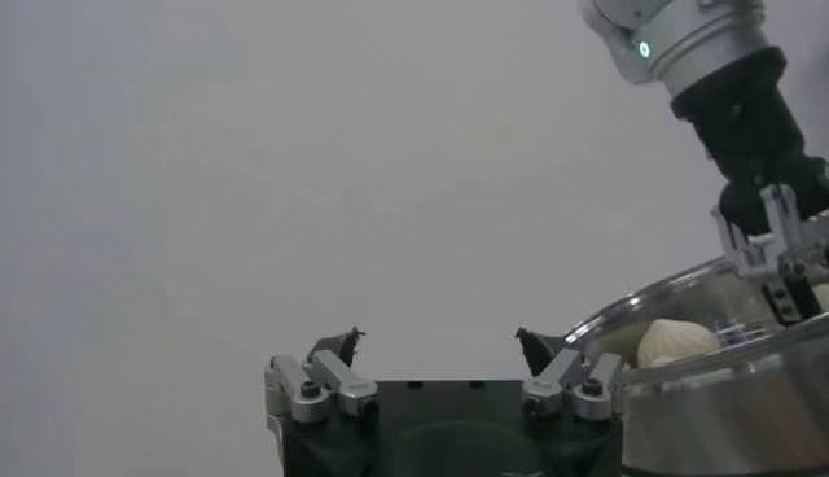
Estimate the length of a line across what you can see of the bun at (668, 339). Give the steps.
Physical size ≈ 6.9 cm
Opposite edges: (638, 348), (709, 329)
Size in the image = √((709 - 638)² + (348 - 329)²) = 73 px
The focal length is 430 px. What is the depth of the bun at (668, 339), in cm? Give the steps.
Distance from the camera = focal length × physical size / size in the image = 430 × 6.9 / 73 = 40.6 cm
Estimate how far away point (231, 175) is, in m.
0.667
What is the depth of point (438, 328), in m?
0.665
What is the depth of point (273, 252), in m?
0.660
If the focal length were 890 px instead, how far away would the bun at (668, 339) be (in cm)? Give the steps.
Distance from the camera = focal length × physical size / size in the image = 890 × 6.9 / 73 = 84.1 cm
